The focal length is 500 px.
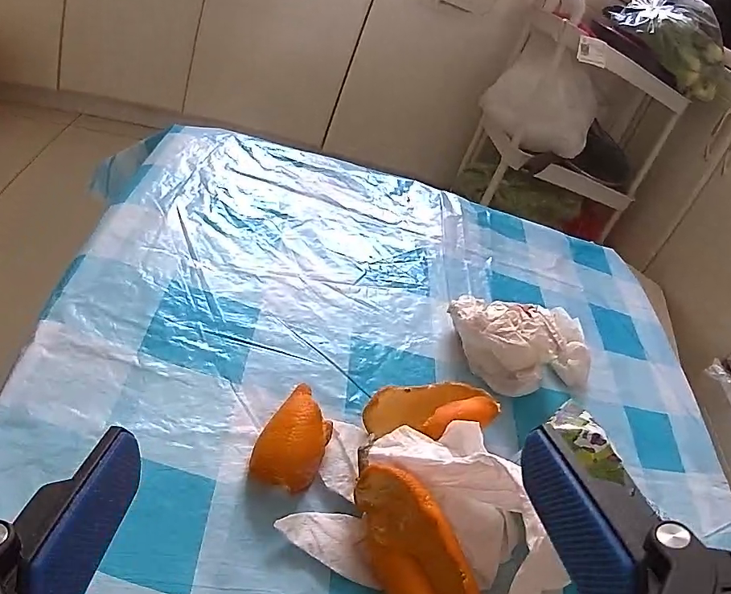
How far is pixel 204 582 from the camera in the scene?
165 millimetres

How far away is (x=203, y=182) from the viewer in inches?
13.80

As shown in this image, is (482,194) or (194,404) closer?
(194,404)

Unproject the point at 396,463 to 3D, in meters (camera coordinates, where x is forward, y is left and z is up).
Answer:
(0.203, -0.014, -0.071)

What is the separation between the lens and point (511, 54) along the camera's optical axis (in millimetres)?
974

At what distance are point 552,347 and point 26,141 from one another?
123.9cm

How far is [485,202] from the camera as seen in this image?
1029 millimetres

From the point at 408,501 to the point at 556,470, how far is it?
111 millimetres

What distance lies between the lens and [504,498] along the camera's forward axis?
0.615 feet

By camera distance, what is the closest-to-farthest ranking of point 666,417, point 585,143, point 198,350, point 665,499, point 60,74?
1. point 198,350
2. point 665,499
3. point 666,417
4. point 585,143
5. point 60,74

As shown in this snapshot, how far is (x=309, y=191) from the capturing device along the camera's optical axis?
0.389 meters

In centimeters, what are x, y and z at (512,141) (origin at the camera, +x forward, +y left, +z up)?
(94.0, -30.1, 31.2)

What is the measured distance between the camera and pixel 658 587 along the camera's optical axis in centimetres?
5.8

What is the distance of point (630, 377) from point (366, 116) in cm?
94.9

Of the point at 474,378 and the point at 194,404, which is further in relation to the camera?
the point at 474,378

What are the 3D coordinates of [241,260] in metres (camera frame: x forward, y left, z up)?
(0.307, 0.078, 0.024)

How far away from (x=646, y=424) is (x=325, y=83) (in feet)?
3.322

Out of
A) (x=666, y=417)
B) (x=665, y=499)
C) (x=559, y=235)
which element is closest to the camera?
(x=665, y=499)

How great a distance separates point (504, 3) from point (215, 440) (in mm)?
1087

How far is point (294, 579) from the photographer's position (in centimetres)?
18.1

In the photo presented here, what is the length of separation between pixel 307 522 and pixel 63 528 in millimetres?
143

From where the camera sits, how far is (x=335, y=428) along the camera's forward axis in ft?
0.776
